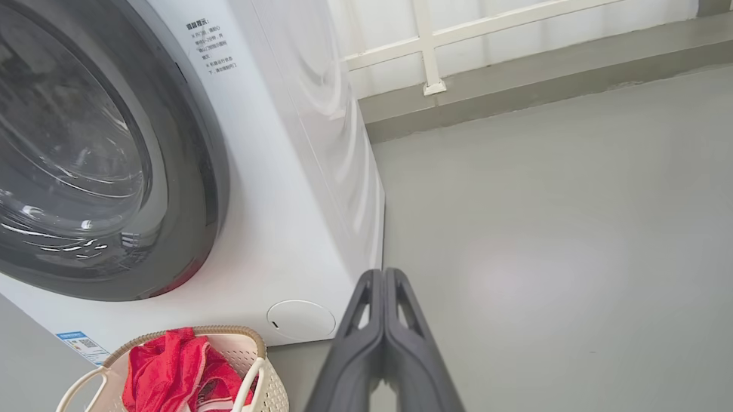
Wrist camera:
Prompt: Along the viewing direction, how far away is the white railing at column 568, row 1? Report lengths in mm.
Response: about 1161mm

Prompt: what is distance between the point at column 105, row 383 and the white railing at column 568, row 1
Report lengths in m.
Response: about 1.481m

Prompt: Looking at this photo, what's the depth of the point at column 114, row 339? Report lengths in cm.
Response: about 65.7cm

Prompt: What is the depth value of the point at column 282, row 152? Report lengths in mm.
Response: about 419mm

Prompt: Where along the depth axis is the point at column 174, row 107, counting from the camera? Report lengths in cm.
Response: about 36.5cm

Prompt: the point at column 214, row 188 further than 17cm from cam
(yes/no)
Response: yes

